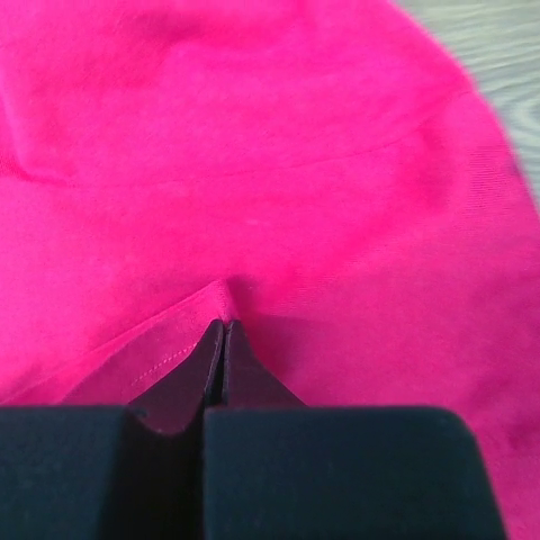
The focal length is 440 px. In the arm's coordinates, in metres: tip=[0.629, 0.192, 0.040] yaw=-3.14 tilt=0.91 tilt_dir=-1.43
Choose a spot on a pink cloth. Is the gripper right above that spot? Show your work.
Pink cloth: at (289, 160)
Where the gripper would land: (232, 327)
Error right in the picture: about 0.021 m
Error up in the picture: about 0.060 m
Picture right, in the arm's axes = (cos(yaw), sin(yaw)) = (cos(-3.14), sin(-3.14)) = (-1.000, -0.002)
Picture up, in the arm's axes = (-sin(yaw), cos(yaw)) = (0.002, -1.000)
Move = error right * picture right + error up * picture up = 0.021 * (-1.000, -0.002) + 0.060 * (0.002, -1.000) = (-0.021, -0.060) m
New position = tip + move = (0.629, 0.192) + (-0.021, -0.060) = (0.608, 0.132) m
Length of the move = sqrt((-0.021)^2 + (-0.060)^2) = 0.064 m
Lined up (within 0.02 m)? 0.064 >= 0.02, so no
